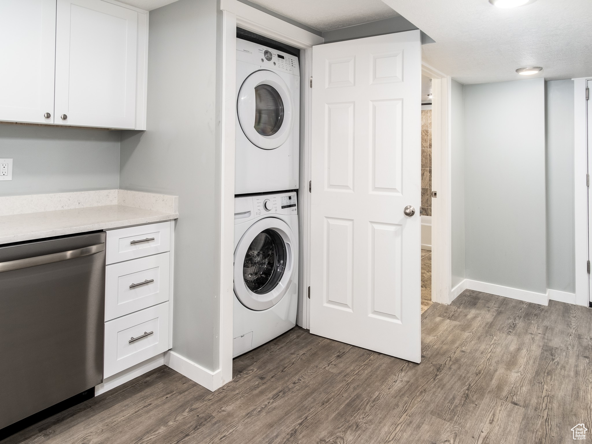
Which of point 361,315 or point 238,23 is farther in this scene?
point 361,315

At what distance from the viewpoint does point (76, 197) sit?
2.38 m

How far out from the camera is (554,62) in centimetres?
277

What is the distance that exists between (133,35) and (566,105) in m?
3.47

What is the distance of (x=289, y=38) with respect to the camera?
2432 millimetres

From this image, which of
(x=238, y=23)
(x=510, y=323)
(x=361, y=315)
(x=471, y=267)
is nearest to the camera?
(x=238, y=23)

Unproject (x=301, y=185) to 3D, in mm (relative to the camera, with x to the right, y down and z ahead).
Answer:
(42, -261, 2764)

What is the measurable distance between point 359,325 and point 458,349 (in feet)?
2.27

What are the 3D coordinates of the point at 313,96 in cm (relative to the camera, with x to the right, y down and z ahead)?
(12, -84, 263)

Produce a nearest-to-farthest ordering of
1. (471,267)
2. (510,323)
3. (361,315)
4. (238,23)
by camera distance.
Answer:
(238,23) → (361,315) → (510,323) → (471,267)

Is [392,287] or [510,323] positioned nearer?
[392,287]

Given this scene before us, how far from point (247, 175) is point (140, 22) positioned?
3.58ft

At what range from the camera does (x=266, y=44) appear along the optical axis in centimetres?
246

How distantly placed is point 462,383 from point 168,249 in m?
1.83

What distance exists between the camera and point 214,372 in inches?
82.4

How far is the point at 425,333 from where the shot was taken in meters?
2.86

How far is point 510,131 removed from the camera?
347 cm

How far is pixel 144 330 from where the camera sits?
2.15 metres

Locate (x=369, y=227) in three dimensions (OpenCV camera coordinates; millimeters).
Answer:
(468, 34, 2469)

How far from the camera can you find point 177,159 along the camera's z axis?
87.0 inches

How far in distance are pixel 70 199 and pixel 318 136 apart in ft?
5.26

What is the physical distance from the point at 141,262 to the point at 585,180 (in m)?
3.56

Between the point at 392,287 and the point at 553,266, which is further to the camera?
the point at 553,266
